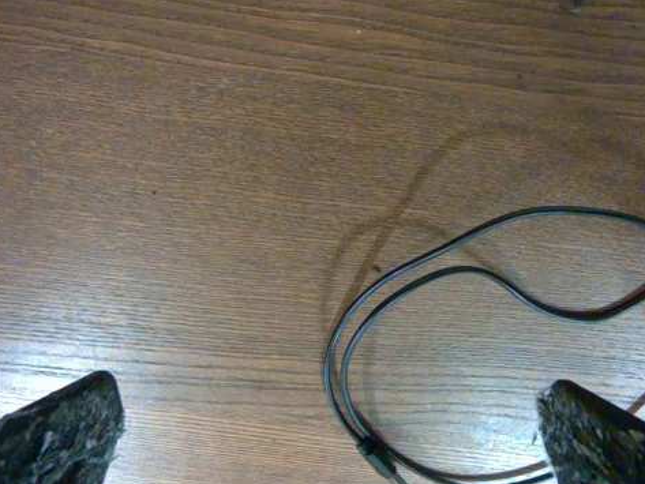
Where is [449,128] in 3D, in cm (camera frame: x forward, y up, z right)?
(19.5, 5.0, 5.7)

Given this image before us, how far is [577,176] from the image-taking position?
0.20 meters

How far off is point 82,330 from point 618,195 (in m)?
0.27

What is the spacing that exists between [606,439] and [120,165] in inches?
8.21

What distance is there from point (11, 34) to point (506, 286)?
0.825 ft

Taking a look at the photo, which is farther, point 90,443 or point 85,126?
point 85,126

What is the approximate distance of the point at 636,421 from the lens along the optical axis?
0.07m

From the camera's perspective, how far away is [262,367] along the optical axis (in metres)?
0.23

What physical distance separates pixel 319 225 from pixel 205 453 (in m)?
0.14

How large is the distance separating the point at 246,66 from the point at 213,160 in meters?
0.04

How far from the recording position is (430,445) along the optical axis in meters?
0.23

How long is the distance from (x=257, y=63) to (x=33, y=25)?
0.10 meters

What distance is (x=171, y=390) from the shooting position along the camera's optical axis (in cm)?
23.6

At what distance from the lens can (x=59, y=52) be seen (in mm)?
199

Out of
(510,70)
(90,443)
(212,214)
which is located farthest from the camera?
(212,214)

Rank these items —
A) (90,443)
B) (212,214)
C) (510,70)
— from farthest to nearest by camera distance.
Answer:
1. (212,214)
2. (510,70)
3. (90,443)

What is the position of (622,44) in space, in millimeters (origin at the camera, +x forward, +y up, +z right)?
(182, 85, 128)

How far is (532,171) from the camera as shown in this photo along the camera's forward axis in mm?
197

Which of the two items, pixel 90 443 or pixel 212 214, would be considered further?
pixel 212 214

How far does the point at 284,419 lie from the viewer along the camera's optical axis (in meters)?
0.24

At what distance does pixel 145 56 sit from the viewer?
19.7 cm

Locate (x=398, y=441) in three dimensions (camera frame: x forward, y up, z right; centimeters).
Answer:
(23.5, -10.7, 4.1)

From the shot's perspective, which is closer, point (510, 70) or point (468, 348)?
point (510, 70)
